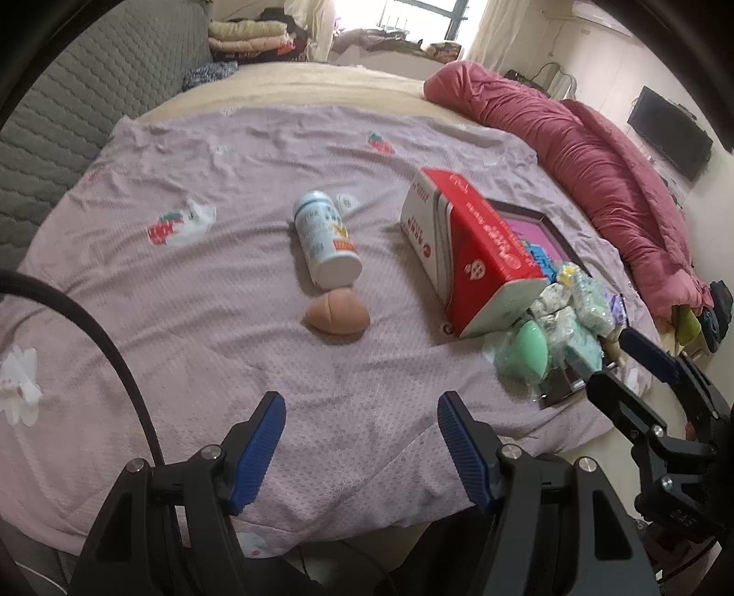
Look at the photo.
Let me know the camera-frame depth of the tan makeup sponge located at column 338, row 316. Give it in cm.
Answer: 22.6 cm
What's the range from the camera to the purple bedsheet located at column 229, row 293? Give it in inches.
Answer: 9.4 in
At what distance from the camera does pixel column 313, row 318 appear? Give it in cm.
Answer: 23.4 cm
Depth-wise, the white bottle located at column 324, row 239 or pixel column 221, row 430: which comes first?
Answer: pixel column 221, row 430
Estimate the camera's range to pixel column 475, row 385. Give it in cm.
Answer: 23.8 cm
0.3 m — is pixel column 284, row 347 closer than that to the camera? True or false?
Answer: true
